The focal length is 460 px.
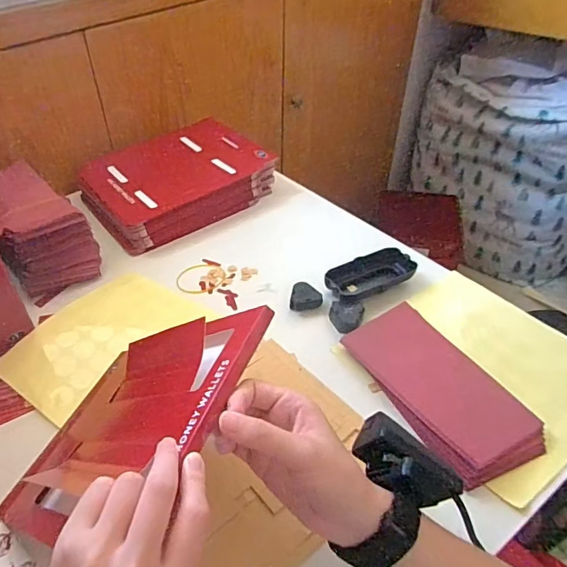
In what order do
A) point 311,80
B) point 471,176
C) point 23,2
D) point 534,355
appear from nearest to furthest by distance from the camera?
point 534,355 < point 23,2 < point 311,80 < point 471,176

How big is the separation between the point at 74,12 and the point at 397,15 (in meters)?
0.804

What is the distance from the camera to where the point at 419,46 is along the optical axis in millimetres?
1270

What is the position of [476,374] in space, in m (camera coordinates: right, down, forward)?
(0.189, 0.093, 0.486)

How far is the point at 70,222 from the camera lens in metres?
0.554

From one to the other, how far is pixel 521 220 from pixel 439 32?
0.517 metres

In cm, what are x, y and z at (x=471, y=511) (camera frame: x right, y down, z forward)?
(15.4, 19.0, 39.5)

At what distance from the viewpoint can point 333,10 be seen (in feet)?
3.424

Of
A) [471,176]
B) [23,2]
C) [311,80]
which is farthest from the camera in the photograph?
[471,176]

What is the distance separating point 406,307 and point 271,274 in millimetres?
170

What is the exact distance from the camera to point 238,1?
2.805 feet

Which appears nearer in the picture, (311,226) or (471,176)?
(311,226)

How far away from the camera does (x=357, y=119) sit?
1285 millimetres

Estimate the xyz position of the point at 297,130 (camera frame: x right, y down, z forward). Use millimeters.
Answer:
(25, -354, 1124)

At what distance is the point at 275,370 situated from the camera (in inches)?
19.27

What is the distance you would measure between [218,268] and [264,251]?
0.073 meters

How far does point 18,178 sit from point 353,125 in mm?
902

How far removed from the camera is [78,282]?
0.574 metres

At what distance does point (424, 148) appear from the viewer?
1.394m

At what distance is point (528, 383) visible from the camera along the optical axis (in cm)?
50.8

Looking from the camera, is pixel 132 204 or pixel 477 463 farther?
pixel 132 204

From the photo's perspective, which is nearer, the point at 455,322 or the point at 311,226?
the point at 455,322

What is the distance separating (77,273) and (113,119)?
328mm
